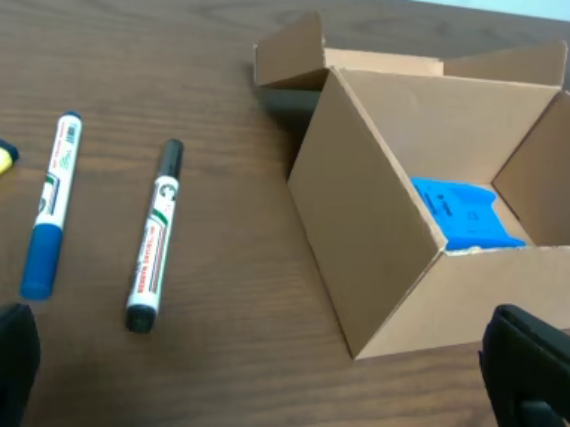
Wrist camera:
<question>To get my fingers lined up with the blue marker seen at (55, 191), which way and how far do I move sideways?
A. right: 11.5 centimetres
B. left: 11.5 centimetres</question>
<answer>B. left: 11.5 centimetres</answer>
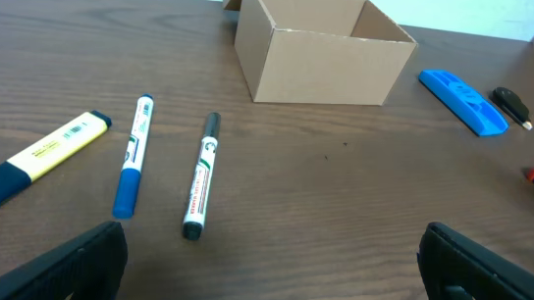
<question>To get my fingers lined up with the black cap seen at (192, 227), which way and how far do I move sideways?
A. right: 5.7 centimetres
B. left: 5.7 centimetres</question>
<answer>B. left: 5.7 centimetres</answer>
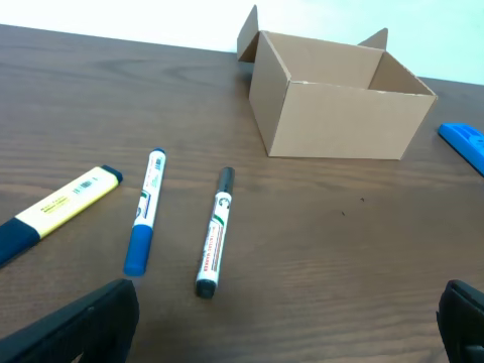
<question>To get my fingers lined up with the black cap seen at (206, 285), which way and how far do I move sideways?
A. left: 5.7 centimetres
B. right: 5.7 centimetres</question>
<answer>A. left: 5.7 centimetres</answer>
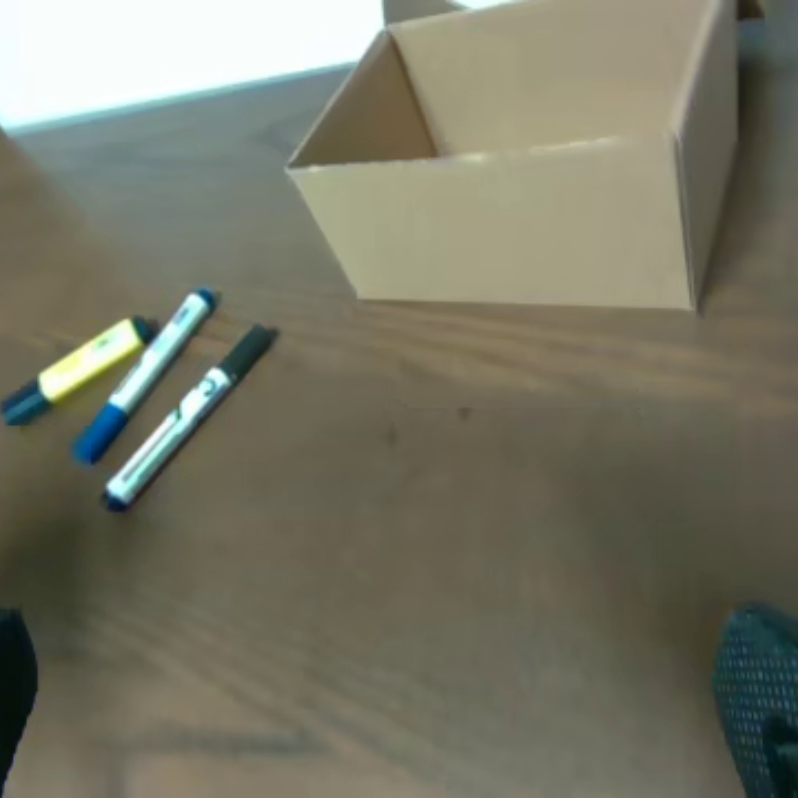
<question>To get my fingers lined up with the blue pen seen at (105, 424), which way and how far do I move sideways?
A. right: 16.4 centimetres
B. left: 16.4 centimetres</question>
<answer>B. left: 16.4 centimetres</answer>
